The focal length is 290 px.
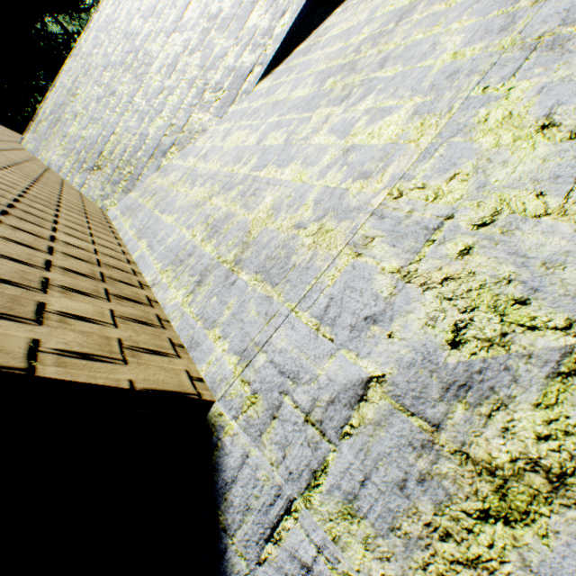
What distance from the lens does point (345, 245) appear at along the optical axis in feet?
4.54

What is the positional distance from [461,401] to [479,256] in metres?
0.50

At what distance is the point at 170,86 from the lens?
201 inches

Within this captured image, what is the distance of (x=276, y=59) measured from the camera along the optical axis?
4223 mm

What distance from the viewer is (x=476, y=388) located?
82cm

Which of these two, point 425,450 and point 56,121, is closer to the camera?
point 425,450

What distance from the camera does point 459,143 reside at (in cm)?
135

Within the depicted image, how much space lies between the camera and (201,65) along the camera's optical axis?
15.9ft

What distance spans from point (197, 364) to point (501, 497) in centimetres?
127

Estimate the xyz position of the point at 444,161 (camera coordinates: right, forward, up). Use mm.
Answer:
(727, 1341, 589)

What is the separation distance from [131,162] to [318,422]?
561 centimetres

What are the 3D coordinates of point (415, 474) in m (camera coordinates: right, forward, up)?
(0.37, 0.83, -0.54)

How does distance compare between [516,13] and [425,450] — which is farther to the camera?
[516,13]

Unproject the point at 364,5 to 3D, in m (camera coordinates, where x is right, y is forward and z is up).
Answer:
(0.92, 3.43, 3.36)

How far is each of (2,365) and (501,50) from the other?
2.57 m

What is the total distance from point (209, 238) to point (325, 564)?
196 centimetres

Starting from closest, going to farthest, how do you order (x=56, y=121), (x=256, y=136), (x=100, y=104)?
1. (x=256, y=136)
2. (x=100, y=104)
3. (x=56, y=121)

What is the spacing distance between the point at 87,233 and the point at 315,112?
7.96 ft

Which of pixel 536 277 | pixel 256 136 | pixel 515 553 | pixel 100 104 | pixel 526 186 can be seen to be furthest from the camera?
pixel 100 104

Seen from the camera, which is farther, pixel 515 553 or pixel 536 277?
pixel 536 277

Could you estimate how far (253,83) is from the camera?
4.10 metres

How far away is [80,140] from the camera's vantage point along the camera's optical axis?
6238mm

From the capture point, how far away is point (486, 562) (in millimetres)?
707
